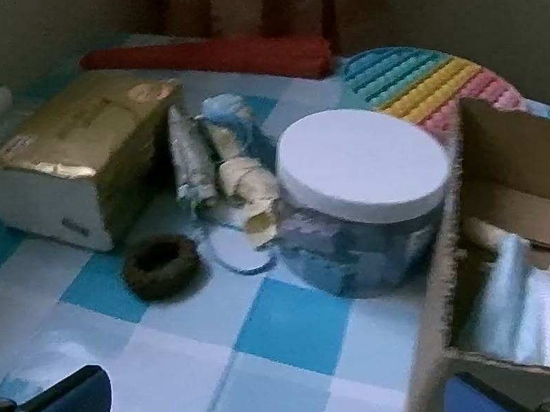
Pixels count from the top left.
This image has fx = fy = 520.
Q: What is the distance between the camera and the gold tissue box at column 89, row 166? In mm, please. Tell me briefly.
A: About 279 mm from the camera.
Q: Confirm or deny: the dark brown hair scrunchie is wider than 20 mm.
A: yes
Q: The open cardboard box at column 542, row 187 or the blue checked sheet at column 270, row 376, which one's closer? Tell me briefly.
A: The blue checked sheet is nearer the lens.
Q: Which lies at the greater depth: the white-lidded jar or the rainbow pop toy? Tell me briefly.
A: Farther: the rainbow pop toy
